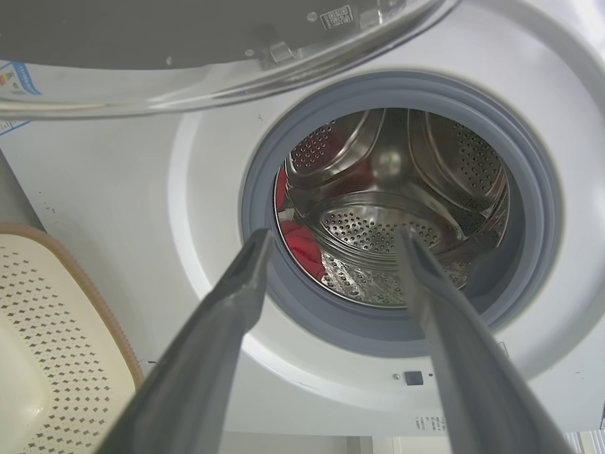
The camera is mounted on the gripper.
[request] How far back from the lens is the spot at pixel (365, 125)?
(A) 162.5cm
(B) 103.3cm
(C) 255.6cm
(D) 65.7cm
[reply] D
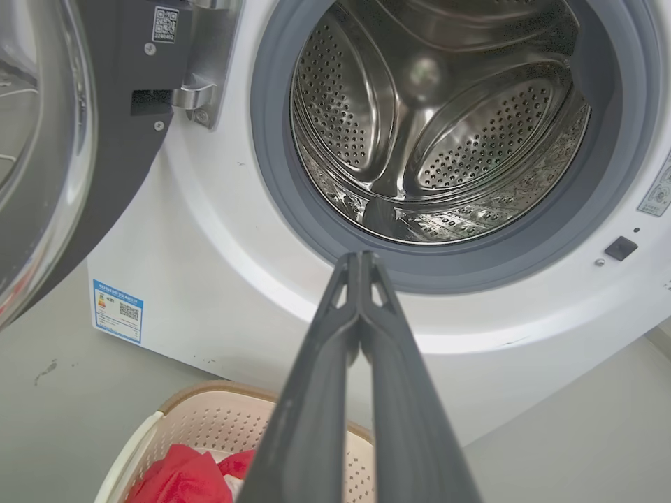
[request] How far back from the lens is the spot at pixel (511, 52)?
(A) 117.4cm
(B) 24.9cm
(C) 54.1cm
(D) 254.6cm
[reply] C
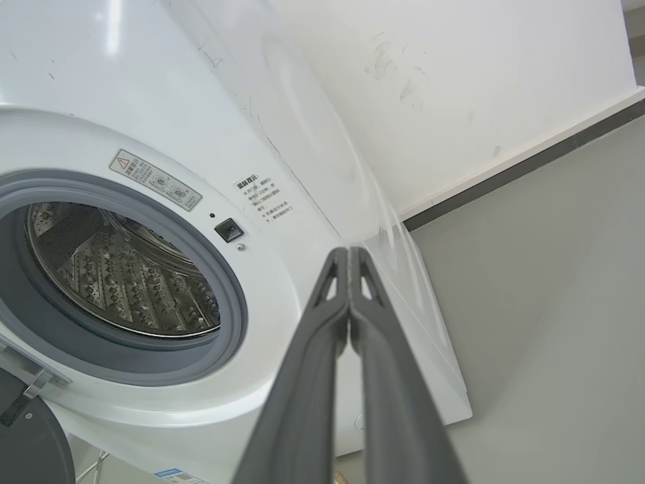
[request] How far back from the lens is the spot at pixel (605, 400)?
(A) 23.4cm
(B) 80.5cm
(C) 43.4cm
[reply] C
